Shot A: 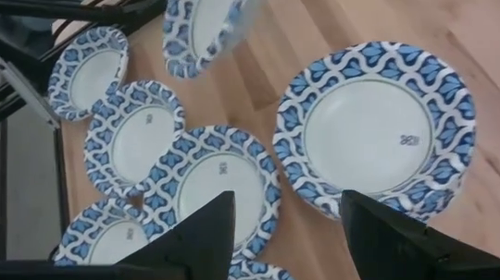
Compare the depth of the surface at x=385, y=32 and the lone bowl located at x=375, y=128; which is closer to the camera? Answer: The lone bowl located at x=375, y=128 is closer.
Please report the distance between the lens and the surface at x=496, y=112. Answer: It's roughly 315 mm from the lens.
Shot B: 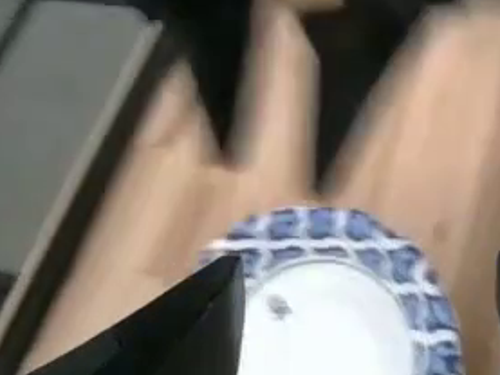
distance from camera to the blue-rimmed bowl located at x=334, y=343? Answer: The camera is 383 mm from the blue-rimmed bowl located at x=334, y=343.
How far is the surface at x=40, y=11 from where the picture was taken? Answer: Around 2105 mm.
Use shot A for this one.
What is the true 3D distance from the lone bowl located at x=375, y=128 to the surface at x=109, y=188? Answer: Estimated: 366 mm.
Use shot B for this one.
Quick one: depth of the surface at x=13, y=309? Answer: The depth is 514 mm.
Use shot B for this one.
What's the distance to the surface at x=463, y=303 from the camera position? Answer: 400 mm from the camera.
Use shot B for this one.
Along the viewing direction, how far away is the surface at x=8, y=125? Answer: The camera is 1896 mm from the surface at x=8, y=125.
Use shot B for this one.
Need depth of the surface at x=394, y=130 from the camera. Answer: Around 477 mm.
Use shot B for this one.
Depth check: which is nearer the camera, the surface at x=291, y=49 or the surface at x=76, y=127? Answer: The surface at x=291, y=49 is closer.
